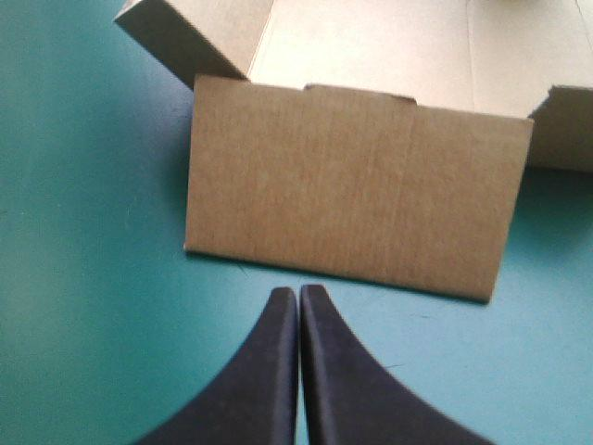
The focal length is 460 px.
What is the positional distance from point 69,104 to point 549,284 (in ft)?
1.160

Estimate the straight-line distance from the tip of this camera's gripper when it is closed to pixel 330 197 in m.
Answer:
0.142

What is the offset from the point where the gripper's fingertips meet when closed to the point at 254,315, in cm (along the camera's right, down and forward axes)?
(-2.3, 3.3, 13.6)

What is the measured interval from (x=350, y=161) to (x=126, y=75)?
0.222 meters

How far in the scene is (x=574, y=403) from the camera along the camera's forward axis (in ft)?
0.751

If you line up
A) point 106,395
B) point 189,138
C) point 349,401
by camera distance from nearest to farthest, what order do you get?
point 349,401
point 106,395
point 189,138

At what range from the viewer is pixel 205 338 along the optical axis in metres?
0.248

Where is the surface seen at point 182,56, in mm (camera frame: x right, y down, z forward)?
(-62, -80, 255)

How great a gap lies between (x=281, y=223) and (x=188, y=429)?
204 millimetres

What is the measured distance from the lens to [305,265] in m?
0.269

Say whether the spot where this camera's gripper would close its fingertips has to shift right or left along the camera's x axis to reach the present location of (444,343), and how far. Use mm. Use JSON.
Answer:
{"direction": "right", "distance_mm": 79}

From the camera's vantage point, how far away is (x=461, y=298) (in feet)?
0.859

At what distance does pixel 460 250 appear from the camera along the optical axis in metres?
0.256

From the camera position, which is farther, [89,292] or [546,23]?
[546,23]

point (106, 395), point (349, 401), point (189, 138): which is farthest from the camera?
point (189, 138)

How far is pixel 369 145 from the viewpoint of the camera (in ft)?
0.814

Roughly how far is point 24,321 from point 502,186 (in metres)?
0.270

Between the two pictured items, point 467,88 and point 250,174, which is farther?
point 467,88

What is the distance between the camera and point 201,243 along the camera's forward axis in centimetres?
27.5

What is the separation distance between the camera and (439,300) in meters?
0.260

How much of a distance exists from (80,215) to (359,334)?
7.46 inches

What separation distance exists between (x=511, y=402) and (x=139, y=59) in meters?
0.358

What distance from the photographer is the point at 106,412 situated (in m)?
0.227

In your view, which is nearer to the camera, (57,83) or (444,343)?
(444,343)

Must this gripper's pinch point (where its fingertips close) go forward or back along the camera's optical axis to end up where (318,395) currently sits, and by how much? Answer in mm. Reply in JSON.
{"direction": "back", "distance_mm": 48}

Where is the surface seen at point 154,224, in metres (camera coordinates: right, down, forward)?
(-0.088, 0.016, 0.291)

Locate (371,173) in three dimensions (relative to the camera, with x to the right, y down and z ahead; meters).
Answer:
(0.043, -0.014, 0.251)
